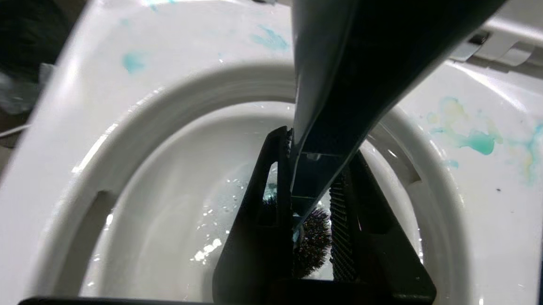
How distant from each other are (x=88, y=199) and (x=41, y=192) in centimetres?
3.0

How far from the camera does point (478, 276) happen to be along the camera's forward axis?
0.194 metres

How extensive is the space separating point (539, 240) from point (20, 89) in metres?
0.487

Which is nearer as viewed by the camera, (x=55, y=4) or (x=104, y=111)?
(x=104, y=111)

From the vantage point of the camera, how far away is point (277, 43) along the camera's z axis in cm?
24.8

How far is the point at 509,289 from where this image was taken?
0.186 metres

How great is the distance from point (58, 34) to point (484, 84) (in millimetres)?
577

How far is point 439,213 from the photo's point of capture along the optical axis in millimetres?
238

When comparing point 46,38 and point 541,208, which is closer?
point 541,208

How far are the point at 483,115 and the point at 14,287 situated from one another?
1.090ft

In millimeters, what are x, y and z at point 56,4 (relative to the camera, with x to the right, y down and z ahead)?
(-315, -217, 442)

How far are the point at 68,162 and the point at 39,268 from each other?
69 mm

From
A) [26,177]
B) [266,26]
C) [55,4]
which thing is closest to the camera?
[26,177]

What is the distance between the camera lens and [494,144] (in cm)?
21.3

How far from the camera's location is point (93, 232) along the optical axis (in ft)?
0.759

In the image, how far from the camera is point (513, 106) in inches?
8.78

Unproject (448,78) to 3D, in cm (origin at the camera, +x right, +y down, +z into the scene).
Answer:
(14.0, -5.9, 23.2)

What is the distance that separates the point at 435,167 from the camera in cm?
24.2

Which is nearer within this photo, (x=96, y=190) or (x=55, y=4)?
(x=96, y=190)

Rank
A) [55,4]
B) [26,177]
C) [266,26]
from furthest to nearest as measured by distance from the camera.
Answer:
1. [55,4]
2. [266,26]
3. [26,177]

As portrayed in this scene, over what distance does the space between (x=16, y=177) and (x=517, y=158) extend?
1.078 feet

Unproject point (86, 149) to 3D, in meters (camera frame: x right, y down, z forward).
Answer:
(-0.128, -0.002, 0.209)

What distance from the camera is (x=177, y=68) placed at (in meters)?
0.225
